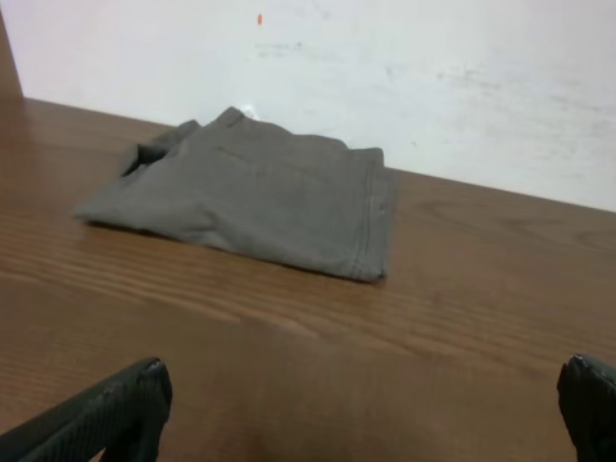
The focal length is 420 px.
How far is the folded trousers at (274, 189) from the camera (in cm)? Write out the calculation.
Actual span ≈ 29.0 cm
Edges: (125, 157), (391, 215)
Apparent span = √((391 - 125)² + (215 - 157)²) = 272 px
Distance = focal length · actual span / apparent span = 420 · 29.0 / 272 = 44.8 cm
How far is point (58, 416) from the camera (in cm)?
6.4
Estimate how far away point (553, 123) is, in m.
0.557
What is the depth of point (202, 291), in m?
0.340
